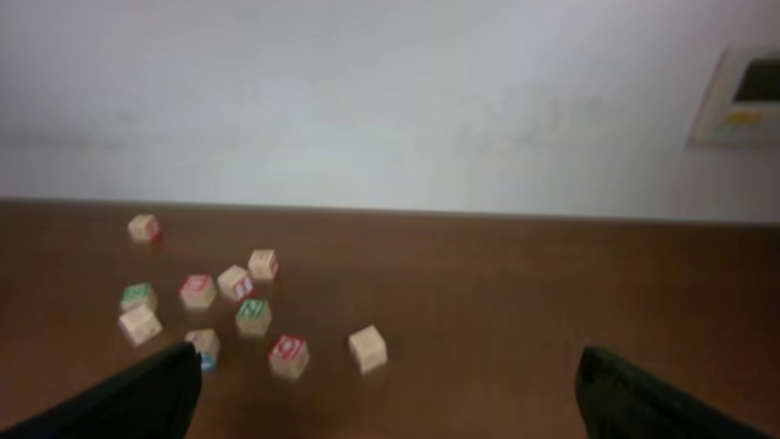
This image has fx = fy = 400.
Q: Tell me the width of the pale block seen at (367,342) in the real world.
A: 3.4 cm.
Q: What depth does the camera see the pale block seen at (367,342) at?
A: 42.5 cm.
